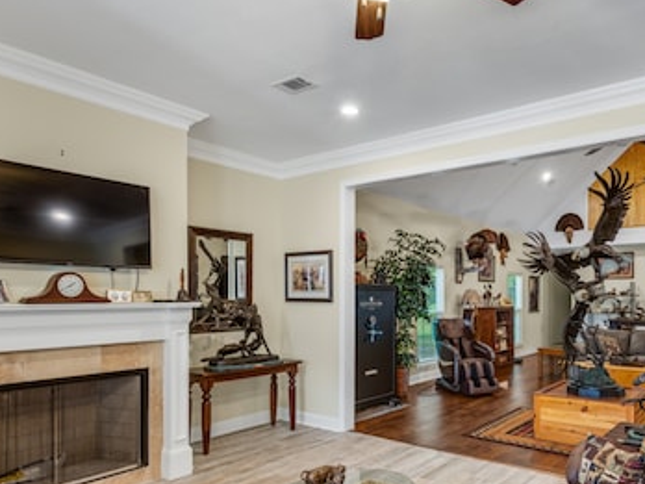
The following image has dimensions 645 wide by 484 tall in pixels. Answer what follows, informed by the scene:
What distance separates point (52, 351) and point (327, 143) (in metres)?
2.83

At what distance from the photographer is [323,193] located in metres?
5.34

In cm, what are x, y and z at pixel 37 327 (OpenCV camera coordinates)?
(-172, 55, 342)

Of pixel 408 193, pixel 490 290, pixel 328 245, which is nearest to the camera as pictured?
pixel 328 245

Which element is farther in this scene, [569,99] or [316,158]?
[316,158]

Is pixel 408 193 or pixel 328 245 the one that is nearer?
pixel 328 245

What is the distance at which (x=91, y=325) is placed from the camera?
3.62 m

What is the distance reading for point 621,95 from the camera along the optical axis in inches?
130

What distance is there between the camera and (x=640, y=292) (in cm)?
943

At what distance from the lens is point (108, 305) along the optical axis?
364cm

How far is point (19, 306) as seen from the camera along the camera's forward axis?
10.8ft

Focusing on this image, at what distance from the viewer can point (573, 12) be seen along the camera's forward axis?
2.59 m

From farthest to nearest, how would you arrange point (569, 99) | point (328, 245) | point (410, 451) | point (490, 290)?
point (490, 290)
point (328, 245)
point (410, 451)
point (569, 99)

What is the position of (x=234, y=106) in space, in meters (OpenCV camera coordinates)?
(-0.62, -1.00, 4.12)

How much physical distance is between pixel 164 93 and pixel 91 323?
5.56 feet

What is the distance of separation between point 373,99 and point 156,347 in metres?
2.44

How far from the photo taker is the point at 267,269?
561cm

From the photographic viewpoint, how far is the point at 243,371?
4599 mm

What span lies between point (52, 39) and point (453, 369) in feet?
18.4

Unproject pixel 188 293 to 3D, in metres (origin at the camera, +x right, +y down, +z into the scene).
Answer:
(-1.08, 0.46, 4.42)

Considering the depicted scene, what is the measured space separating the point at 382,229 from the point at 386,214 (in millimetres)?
223

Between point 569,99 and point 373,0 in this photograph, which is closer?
point 373,0

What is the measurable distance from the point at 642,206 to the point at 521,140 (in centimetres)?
712
